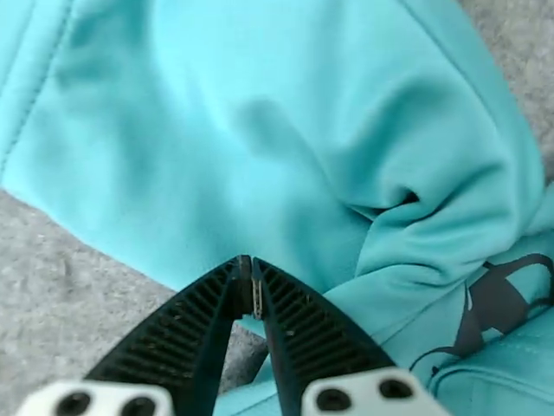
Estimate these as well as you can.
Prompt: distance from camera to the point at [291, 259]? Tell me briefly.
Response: I'd say 0.138 m.

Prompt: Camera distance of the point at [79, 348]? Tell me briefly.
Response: 0.141 m, roughly.

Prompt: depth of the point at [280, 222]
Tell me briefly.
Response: About 0.138 m from the camera.

